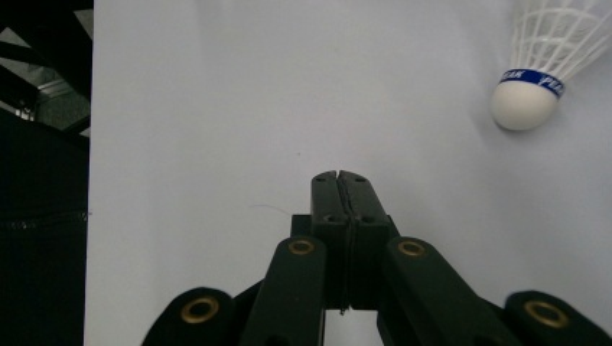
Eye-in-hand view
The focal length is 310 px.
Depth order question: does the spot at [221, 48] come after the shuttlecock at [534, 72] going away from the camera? yep
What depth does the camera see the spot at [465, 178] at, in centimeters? 14.9 centimeters.
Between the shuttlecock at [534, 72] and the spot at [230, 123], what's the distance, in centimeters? It's about 15.5 centimeters.
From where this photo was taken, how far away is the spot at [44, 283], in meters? Its depth is about 0.219 meters.
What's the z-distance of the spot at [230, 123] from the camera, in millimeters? Roughly 189 millimeters.
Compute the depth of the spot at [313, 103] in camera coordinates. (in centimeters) Somewhere near 18.2 centimeters.
